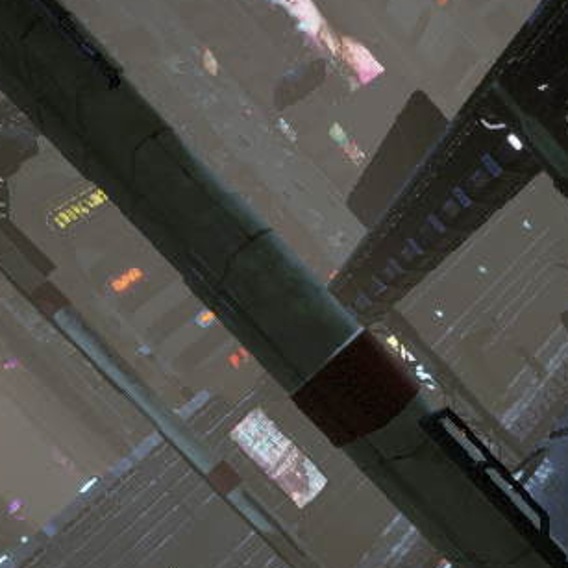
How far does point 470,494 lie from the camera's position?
7.14 meters

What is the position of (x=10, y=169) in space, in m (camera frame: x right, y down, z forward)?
(-10.35, -4.05, 25.75)

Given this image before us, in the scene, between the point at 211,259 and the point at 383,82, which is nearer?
the point at 211,259

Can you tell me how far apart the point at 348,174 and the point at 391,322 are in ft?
129

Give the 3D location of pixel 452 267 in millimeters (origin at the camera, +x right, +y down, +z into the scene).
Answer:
(12399, -1033, 43029)

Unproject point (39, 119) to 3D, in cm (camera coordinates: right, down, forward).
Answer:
(-344, -223, 972)

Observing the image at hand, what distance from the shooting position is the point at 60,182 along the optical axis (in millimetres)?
49188

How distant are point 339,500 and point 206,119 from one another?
3760 centimetres

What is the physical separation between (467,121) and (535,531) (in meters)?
10.4

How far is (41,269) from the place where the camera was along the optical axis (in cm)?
2418

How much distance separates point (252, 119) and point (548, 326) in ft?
108

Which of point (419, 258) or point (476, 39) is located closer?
point (419, 258)

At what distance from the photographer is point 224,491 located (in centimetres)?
2143

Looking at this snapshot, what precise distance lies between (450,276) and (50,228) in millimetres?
29471

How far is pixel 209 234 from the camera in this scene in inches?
310

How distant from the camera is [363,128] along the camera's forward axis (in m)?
60.3

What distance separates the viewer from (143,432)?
4580 cm

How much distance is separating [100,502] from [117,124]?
94.6 ft

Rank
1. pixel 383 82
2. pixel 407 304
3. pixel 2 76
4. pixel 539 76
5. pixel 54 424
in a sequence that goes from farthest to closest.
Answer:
pixel 54 424 → pixel 383 82 → pixel 407 304 → pixel 539 76 → pixel 2 76

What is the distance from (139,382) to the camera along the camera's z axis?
22324 millimetres

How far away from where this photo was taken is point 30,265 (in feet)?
76.3

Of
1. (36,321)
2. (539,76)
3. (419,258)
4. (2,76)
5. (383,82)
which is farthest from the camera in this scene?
(383,82)

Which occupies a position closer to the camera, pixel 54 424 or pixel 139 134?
pixel 139 134
